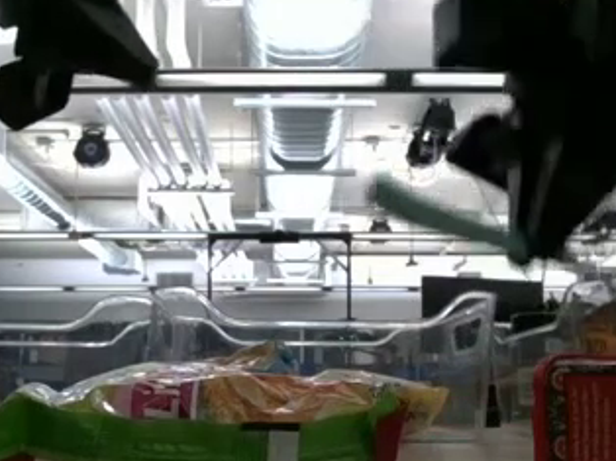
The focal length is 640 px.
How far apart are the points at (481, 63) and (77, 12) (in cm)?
24.1
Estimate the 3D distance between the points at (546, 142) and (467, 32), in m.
0.06
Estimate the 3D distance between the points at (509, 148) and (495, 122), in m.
0.05
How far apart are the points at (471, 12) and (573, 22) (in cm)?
4.7
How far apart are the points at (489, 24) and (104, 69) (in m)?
0.24
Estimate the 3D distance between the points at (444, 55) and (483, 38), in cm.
2.3
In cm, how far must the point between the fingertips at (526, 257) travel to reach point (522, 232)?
1.4
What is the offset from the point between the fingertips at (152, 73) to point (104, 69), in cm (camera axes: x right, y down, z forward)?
-3.0, -0.1, -0.3
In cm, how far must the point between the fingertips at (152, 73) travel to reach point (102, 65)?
3.1
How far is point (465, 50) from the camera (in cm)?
32.2
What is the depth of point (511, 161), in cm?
33.7
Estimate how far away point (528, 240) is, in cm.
30.4
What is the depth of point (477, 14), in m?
0.29
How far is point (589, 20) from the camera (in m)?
0.29
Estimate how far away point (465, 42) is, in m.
0.31
